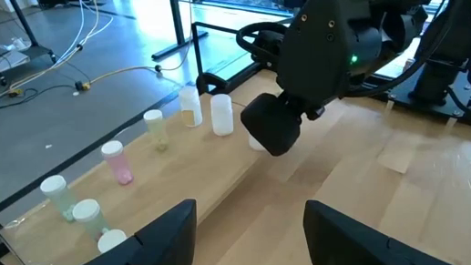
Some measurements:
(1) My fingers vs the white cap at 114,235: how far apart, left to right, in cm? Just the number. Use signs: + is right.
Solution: -11.5
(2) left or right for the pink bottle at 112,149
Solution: left
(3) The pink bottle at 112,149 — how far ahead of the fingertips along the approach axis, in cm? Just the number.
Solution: 26.8
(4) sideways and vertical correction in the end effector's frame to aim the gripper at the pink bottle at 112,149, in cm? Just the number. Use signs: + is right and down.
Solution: (-15.4, 5.4)
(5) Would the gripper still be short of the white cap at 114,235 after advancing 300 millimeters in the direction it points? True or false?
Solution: False
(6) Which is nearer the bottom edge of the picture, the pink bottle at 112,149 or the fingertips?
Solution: The fingertips
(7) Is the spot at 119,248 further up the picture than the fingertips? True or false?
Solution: False
